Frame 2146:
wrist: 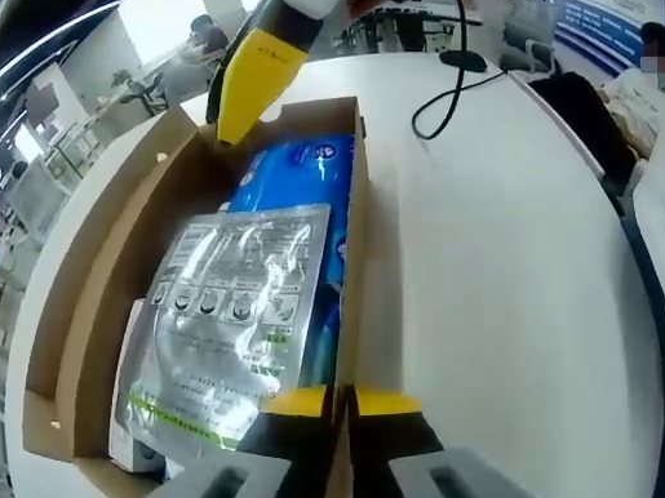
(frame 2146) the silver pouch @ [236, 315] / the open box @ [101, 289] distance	4.3 inches.
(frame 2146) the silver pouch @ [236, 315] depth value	5.2 inches.
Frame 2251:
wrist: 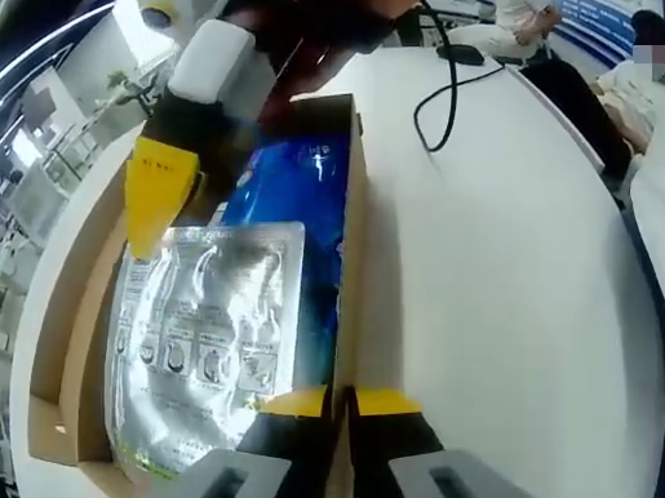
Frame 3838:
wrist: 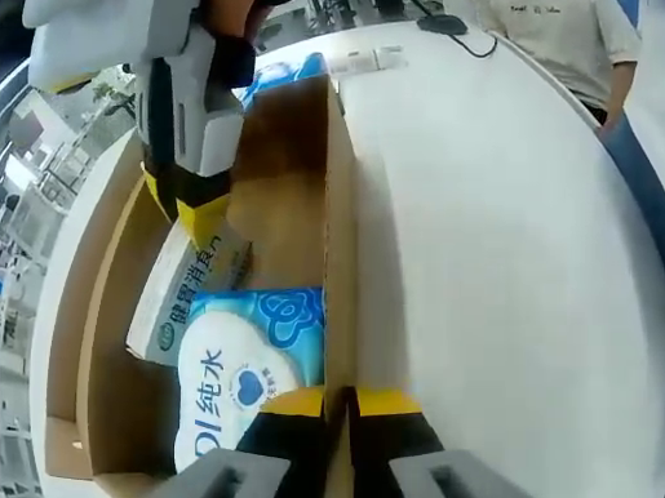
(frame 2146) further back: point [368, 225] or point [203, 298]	Point [368, 225].
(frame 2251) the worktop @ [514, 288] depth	7.0 inches.
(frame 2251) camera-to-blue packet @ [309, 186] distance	7.0 inches.
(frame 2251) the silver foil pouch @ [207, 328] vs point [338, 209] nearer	The silver foil pouch @ [207, 328].
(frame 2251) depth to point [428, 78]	15.2 inches.
